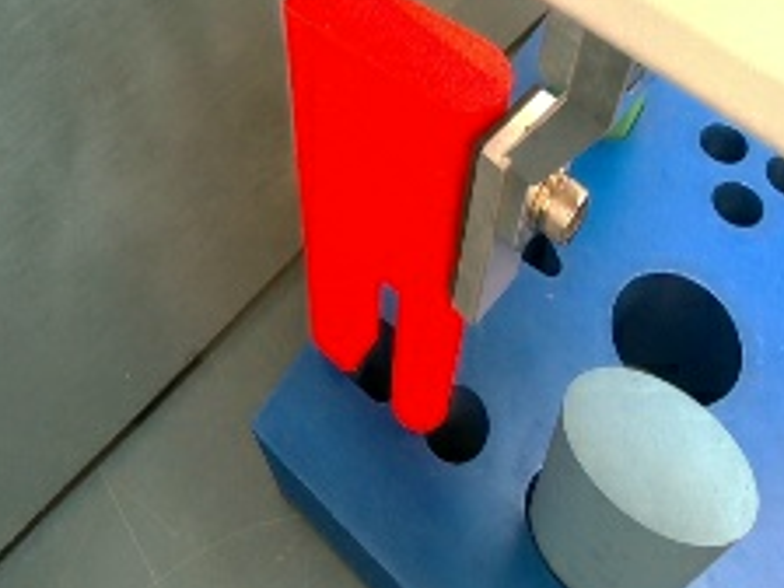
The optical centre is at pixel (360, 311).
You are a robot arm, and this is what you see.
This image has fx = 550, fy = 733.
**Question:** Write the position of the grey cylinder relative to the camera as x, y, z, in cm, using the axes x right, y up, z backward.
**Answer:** [6.2, -3.0, -12.2]

